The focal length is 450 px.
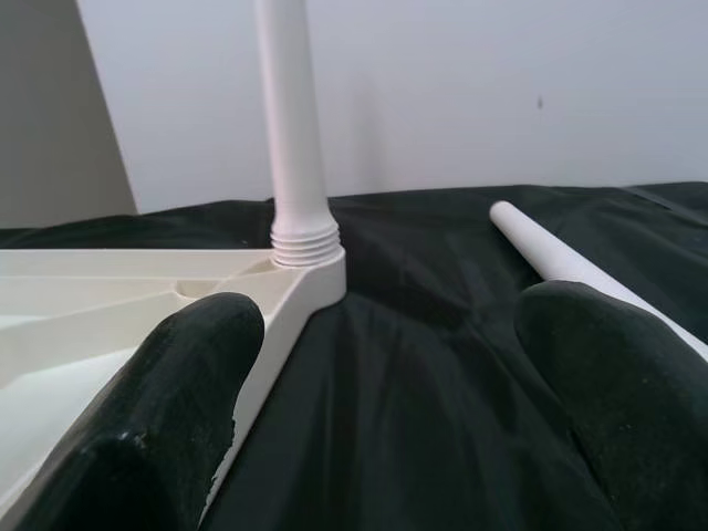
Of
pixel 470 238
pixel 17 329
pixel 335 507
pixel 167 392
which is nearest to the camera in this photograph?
pixel 167 392

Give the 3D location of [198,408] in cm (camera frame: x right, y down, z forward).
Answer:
(-2.5, 2.3, 7.1)

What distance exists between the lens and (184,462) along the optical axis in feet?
0.215

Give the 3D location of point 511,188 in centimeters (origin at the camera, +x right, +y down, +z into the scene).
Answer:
(18.0, -8.1, 51.4)

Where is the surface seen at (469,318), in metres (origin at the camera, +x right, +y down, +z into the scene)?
(0.074, 0.037, 0.288)

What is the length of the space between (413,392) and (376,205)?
33.2 centimetres

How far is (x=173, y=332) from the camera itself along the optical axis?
7.5 cm

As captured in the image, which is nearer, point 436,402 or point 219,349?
point 219,349

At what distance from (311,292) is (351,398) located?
0.319 ft

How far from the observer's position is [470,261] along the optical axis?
14.43 inches

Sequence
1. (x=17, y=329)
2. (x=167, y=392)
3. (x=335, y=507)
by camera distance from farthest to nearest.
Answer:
1. (x=17, y=329)
2. (x=335, y=507)
3. (x=167, y=392)

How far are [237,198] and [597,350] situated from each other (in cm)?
52.5

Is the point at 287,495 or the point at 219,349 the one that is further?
the point at 287,495

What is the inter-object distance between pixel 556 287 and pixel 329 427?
14.8cm

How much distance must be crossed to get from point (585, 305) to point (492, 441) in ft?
0.426

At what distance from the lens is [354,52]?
0.497 meters

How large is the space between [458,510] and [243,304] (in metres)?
0.119

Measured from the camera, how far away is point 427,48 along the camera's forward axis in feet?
1.607

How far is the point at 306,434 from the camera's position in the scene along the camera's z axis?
202mm

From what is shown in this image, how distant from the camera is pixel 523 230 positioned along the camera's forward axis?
12.90 inches

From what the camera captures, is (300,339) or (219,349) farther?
(300,339)

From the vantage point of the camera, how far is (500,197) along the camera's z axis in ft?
1.671

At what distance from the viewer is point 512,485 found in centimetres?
16.7
